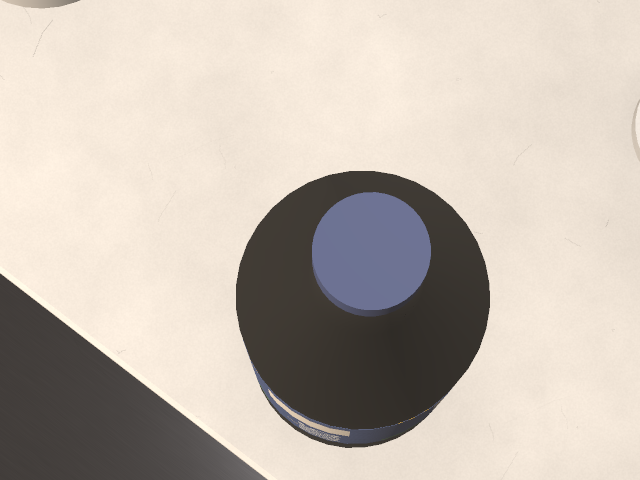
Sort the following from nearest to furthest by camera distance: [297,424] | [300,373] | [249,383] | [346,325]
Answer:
[346,325], [300,373], [297,424], [249,383]

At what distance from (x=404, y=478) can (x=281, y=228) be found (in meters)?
0.219

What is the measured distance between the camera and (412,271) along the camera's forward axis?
24.36 inches

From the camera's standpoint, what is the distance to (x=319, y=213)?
705 mm

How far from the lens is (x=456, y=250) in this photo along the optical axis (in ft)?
2.345

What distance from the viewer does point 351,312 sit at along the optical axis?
632 mm

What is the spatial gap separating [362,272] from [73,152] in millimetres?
328

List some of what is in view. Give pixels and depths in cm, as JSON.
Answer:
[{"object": "bottle", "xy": [361, 306], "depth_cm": 61.8}]

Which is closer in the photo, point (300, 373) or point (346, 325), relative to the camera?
point (346, 325)

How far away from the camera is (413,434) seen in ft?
2.999

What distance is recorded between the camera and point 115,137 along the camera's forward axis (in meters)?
0.928

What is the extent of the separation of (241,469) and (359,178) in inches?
34.42

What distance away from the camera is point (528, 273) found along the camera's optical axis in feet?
3.023

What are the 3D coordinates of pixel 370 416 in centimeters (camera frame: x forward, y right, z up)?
(72.5, 1.5, -5.2)

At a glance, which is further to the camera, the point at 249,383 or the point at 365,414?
the point at 249,383

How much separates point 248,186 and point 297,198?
0.198m

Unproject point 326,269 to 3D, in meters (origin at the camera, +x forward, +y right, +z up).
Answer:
(0.619, 0.002, -0.007)

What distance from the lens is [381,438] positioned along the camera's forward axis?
0.853 metres
